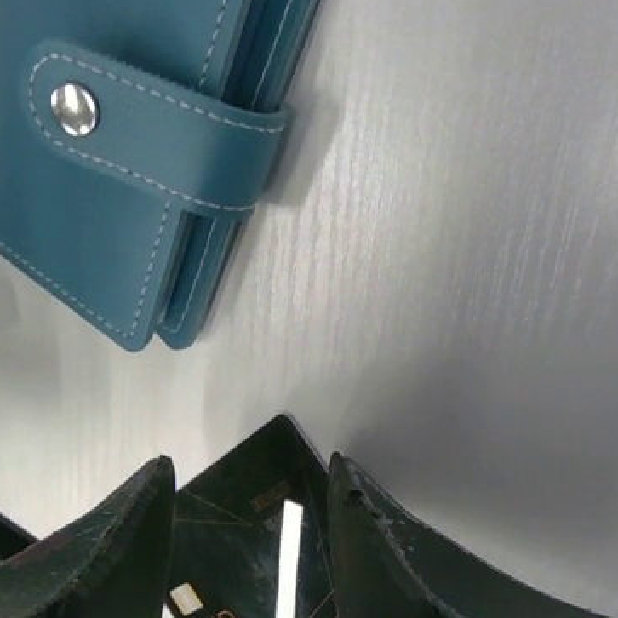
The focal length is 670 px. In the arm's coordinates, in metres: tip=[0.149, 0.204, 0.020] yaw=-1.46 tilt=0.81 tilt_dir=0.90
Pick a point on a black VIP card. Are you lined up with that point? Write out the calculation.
Black VIP card: pixel (252, 588)
Going straight down, the gripper lands at: (285, 451)
Gap right in the picture: about -0.012 m
Gap up in the picture: about -0.045 m
Picture right, in the arm's axes = (cos(yaw), sin(yaw)) = (cos(-1.46), sin(-1.46)) = (0.111, -0.994)
Picture up, in the arm's axes = (-sin(yaw), cos(yaw)) = (0.994, 0.111)
Move = gap right * picture right + gap up * picture up = -0.012 * (0.111, -0.994) + (-0.045) * (0.994, 0.111) = (-0.046, 0.007) m
Target = tip + move = (0.149, 0.204) + (-0.046, 0.007) = (0.103, 0.211) m
Distance to move = sqrt((-0.046)^2 + 0.007^2) = 0.047 m
Lined up (within 0.02 m)? 0.047 >= 0.02, so no
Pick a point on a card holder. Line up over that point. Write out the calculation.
Card holder: pixel (130, 123)
Going straight down, the gripper lands at: (285, 451)
Gap right in the picture: about -0.016 m
Gap up in the picture: about 0.073 m
Picture right, in the arm's axes = (cos(yaw), sin(yaw)) = (cos(-1.46), sin(-1.46)) = (0.111, -0.994)
Picture up, in the arm's axes = (-sin(yaw), cos(yaw)) = (0.994, 0.111)
Move = gap right * picture right + gap up * picture up = -0.016 * (0.111, -0.994) + 0.073 * (0.994, 0.111) = (0.071, 0.024) m
Target = tip + move = (0.149, 0.204) + (0.071, 0.024) = (0.220, 0.228) m
Distance to move = sqrt(0.071^2 + 0.024^2) = 0.075 m
Lined up before the move (within 0.02 m)? 0.075 >= 0.02, so no
